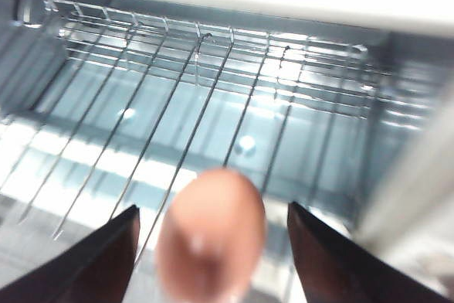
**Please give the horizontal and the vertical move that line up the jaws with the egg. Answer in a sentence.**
The offset is 0.1 inches to the left and 0.5 inches down.

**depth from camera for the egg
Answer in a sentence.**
That's 5.1 inches.

